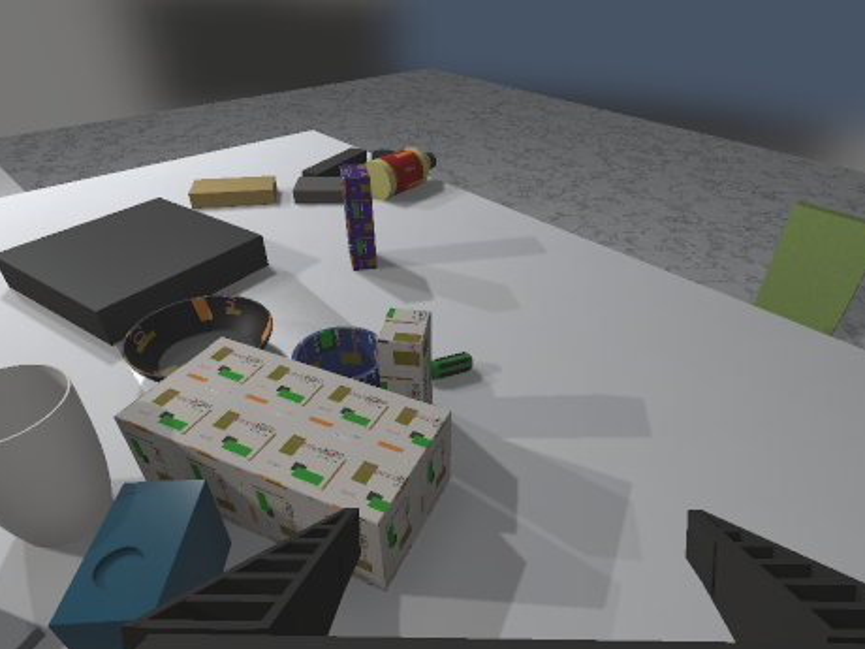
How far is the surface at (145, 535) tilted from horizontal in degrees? 0
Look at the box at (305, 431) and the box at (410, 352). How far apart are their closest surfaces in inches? 0.9
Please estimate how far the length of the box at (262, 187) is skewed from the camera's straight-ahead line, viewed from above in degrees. 80
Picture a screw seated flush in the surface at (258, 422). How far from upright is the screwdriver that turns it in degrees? 0
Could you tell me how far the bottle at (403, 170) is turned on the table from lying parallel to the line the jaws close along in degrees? 55
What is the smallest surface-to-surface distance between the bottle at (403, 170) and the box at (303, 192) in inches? 0.5
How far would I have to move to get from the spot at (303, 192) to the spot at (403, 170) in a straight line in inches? 6.7
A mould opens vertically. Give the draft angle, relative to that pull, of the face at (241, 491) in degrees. 0
